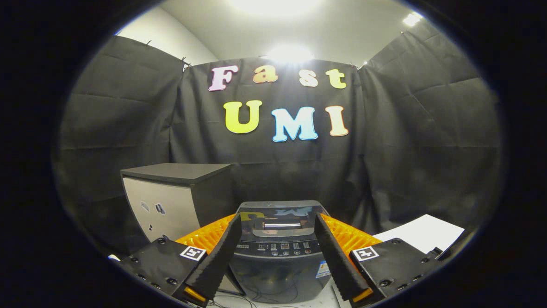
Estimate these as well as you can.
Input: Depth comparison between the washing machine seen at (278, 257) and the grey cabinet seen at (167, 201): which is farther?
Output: grey cabinet
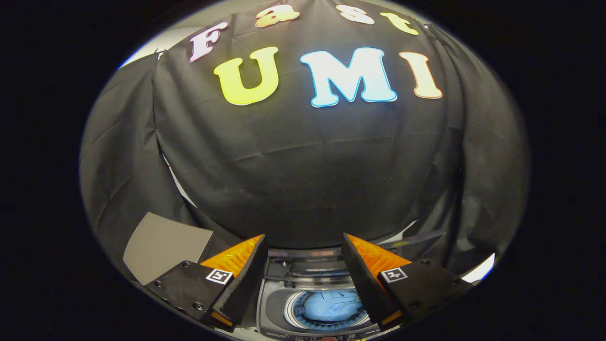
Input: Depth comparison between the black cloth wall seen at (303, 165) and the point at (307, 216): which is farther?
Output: point at (307, 216)
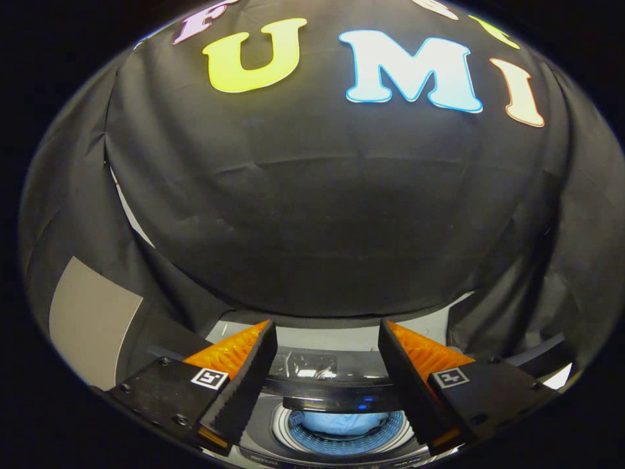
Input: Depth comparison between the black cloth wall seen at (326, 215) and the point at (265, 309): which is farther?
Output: point at (265, 309)
